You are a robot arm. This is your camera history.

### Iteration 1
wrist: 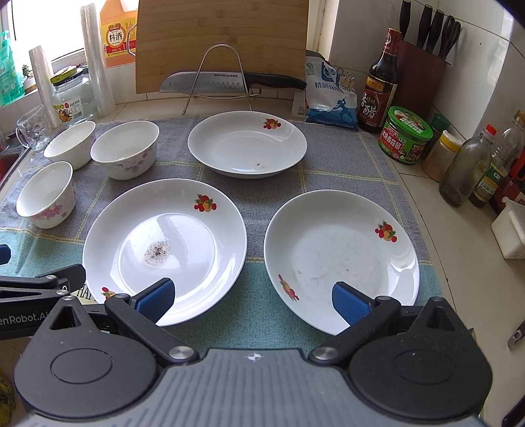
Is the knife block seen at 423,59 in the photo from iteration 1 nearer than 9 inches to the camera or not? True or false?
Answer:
false
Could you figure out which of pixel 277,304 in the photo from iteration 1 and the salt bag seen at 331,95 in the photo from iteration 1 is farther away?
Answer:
the salt bag seen at 331,95 in the photo from iteration 1

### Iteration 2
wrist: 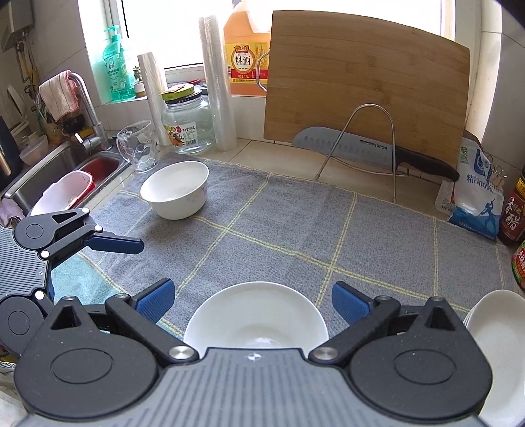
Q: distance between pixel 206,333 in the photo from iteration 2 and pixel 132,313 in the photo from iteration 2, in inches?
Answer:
5.4 inches
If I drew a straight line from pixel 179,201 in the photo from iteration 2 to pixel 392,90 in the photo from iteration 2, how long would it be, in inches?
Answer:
14.6 inches

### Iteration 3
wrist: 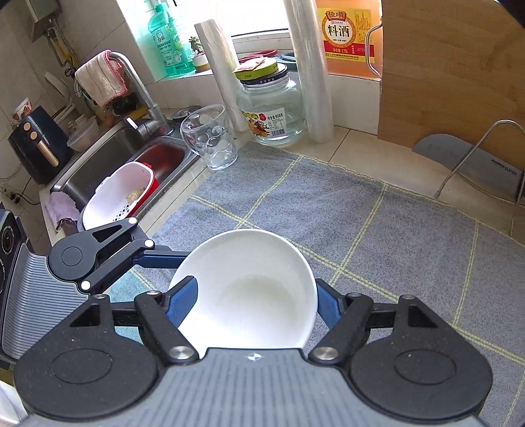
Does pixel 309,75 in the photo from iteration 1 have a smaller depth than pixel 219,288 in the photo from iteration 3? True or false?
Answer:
false

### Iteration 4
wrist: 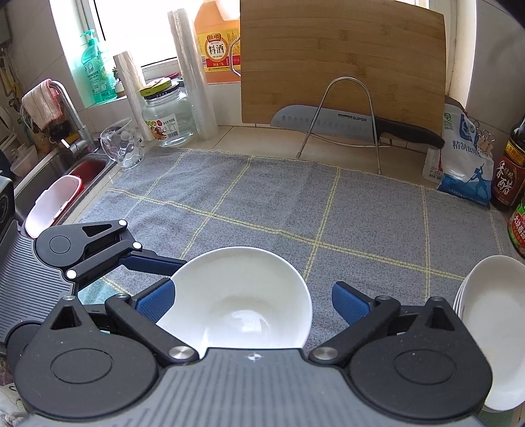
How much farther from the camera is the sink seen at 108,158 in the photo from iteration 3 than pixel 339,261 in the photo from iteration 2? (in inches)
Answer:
20.1 inches
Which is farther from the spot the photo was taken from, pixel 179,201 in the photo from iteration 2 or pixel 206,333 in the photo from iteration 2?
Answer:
pixel 179,201 in the photo from iteration 2
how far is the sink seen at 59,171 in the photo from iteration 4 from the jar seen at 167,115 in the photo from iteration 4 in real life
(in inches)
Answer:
28.3 inches
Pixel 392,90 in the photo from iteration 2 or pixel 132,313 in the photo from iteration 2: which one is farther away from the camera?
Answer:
pixel 392,90 in the photo from iteration 2
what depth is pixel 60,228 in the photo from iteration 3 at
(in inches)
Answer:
19.3 inches
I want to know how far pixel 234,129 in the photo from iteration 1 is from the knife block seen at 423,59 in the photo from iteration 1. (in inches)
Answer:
16.5 inches
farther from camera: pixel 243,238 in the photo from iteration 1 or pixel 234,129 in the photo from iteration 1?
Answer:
pixel 234,129 in the photo from iteration 1
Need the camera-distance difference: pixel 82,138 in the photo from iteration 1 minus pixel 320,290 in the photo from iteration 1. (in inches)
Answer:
5.6 inches
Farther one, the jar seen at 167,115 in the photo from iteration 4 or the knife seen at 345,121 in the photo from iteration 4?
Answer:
the jar
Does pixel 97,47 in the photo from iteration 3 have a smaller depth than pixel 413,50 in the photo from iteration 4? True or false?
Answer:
false
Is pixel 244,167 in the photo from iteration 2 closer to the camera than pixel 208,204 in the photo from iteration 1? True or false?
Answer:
false
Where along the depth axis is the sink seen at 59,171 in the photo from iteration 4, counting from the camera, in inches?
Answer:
30.3 inches
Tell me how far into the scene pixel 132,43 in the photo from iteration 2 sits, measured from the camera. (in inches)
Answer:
21.7 inches
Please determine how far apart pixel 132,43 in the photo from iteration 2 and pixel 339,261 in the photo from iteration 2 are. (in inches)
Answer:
33.5 inches
